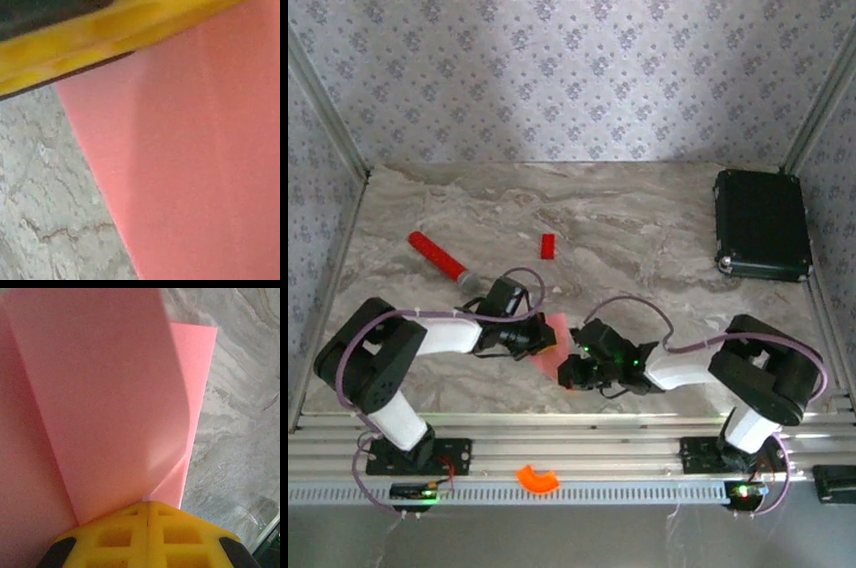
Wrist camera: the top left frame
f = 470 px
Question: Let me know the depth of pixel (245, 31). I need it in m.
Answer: 0.081 m, roughly.

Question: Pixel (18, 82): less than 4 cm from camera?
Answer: No

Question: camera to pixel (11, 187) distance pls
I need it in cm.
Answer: Looks like 15.4 cm.

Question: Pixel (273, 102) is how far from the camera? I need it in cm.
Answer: That's 7.8 cm.

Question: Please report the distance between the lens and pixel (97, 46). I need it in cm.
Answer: 7.1 cm or so.

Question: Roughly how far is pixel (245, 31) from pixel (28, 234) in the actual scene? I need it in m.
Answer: Approximately 0.097 m.

